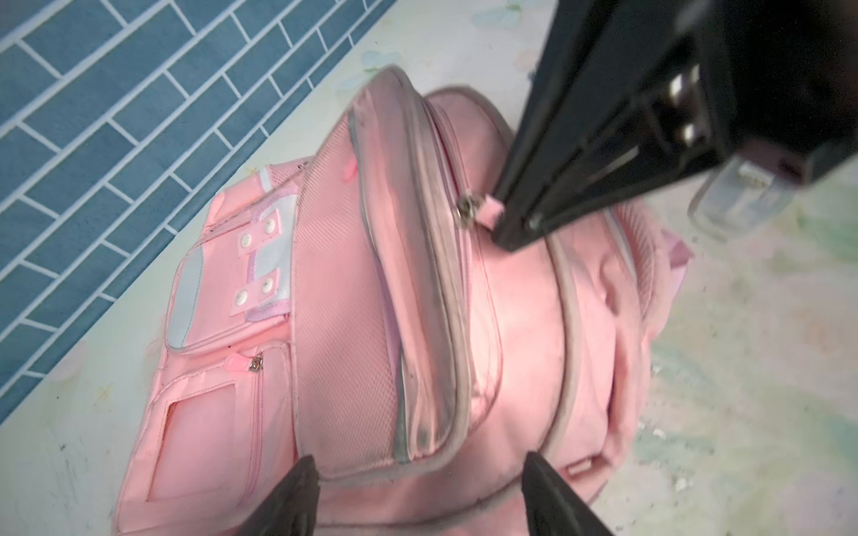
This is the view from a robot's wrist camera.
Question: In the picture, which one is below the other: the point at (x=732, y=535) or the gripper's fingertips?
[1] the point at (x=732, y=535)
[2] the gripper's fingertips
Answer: [1] the point at (x=732, y=535)

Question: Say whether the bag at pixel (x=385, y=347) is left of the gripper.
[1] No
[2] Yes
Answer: [2] Yes

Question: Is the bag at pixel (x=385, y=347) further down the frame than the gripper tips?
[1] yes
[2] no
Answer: [2] no

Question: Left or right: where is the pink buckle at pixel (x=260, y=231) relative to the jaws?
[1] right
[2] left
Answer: [2] left

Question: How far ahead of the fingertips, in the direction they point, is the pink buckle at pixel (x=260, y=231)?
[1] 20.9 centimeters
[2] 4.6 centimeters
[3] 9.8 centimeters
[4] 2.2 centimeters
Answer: [1] 20.9 centimeters

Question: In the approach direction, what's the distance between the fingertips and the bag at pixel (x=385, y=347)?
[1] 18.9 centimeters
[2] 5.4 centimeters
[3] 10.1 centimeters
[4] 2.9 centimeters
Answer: [2] 5.4 centimeters

